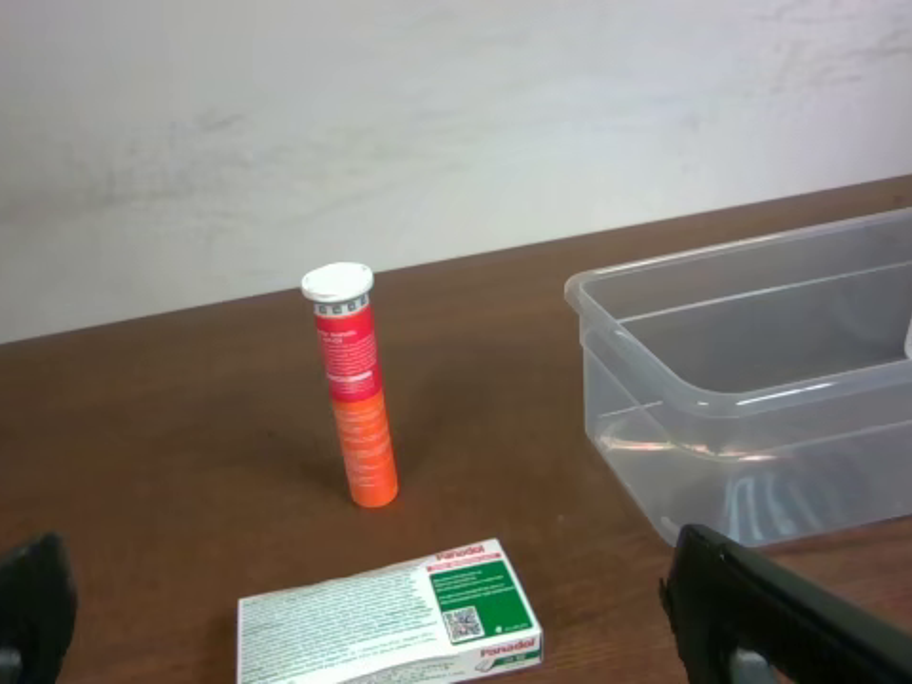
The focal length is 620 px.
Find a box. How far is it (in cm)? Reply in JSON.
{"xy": [778, 434], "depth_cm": 24.3}
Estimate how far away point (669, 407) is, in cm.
24.6
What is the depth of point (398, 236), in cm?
62.9
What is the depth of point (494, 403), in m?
0.42
